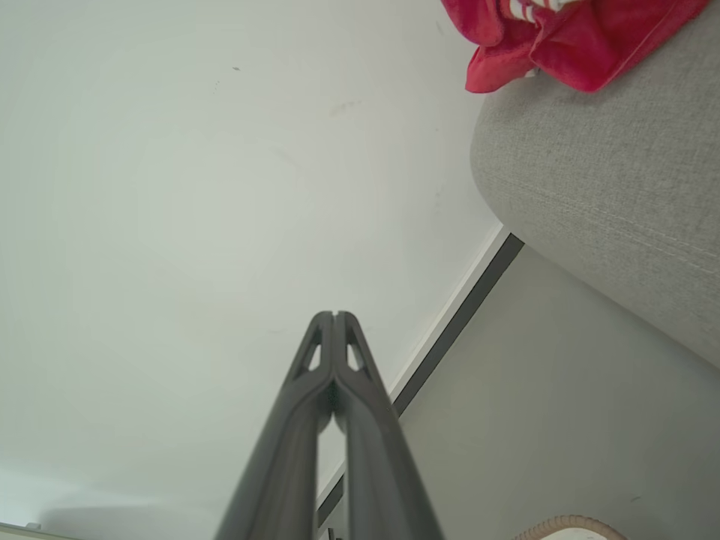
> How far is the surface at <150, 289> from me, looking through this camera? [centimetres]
65.3
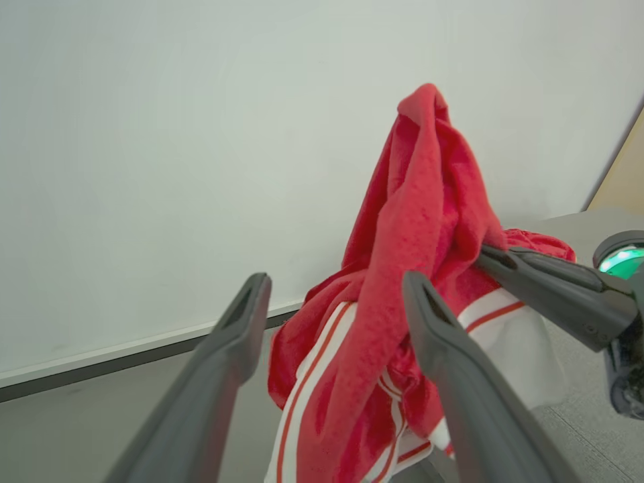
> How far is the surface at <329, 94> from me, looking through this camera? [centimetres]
63.3
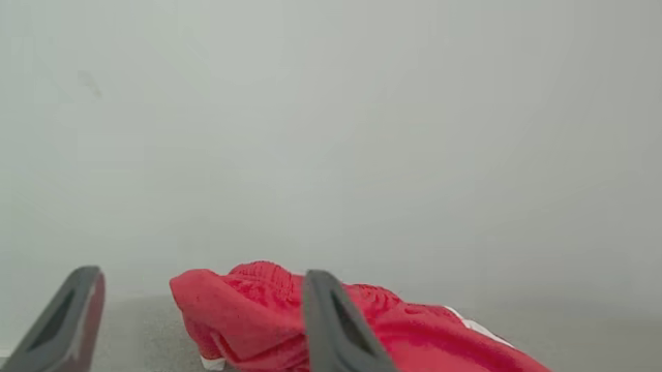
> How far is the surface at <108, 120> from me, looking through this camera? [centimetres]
51.9
